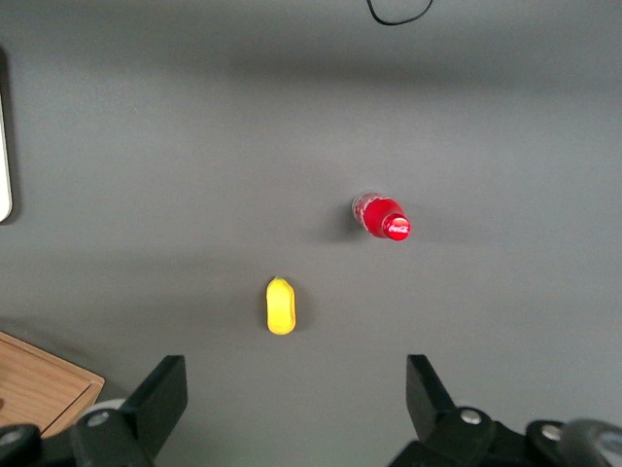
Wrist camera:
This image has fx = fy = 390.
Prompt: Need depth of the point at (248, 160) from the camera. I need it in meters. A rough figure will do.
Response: 0.58 m

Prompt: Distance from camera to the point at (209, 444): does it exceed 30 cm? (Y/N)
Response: Y

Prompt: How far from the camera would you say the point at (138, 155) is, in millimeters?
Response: 570 mm

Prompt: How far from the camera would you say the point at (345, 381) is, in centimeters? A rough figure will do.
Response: 66 cm

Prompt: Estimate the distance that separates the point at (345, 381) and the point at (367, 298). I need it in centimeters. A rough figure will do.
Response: 15 cm

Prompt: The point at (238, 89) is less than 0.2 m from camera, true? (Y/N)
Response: N

